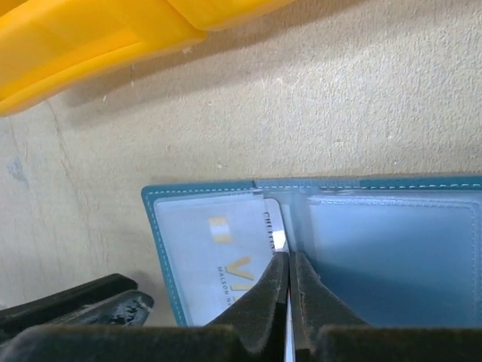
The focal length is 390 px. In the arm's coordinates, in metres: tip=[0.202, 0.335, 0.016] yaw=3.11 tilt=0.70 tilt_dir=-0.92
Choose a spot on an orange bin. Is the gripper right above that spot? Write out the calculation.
Orange bin: pixel (1, 51)
Where the gripper would land: (297, 254)
Gap right in the picture ≈ -0.083 m
Gap up in the picture ≈ 0.074 m
Picture right, in the arm's axes = (cos(yaw), sin(yaw)) = (cos(3.11), sin(3.11)) = (-1.000, 0.032)
Picture up, in the arm's axes = (-sin(yaw), cos(yaw)) = (-0.032, -1.000)
Move = gap right · picture right + gap up · picture up = -0.083 · (-1.000, 0.032) + 0.074 · (-0.032, -1.000) = (0.081, -0.077) m
New position = tip + move = (0.202, 0.335) + (0.081, -0.077) = (0.283, 0.258) m
Distance to move = √(0.081² + (-0.077)²) = 0.112 m
Lined up (within 0.02 m)? 0.112 ≥ 0.02, so no
